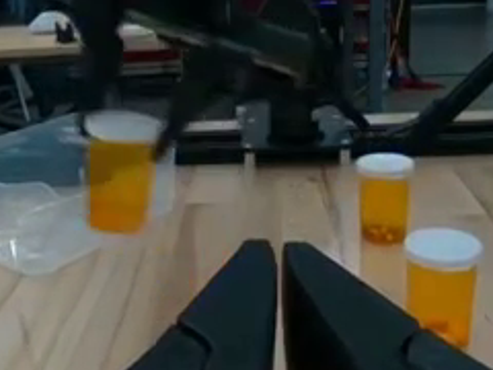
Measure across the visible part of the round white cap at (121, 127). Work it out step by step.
Physical size ≈ 4.5 cm
Endpoints: (84, 123), (158, 131)
Size in pixels = √((158 − 84)² + (131 − 123)²) = 74 px
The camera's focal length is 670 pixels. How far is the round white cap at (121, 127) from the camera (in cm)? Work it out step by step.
Depth = focal length × physical size / size in pixels = 670 × 4.5 / 74 = 40.7 cm
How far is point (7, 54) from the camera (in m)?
2.241
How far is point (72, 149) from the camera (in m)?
0.723
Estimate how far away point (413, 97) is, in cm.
363.6
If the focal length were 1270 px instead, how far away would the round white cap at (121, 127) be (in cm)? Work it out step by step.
Depth = focal length × physical size / size in pixels = 1270 × 4.5 / 74 = 77.2 cm
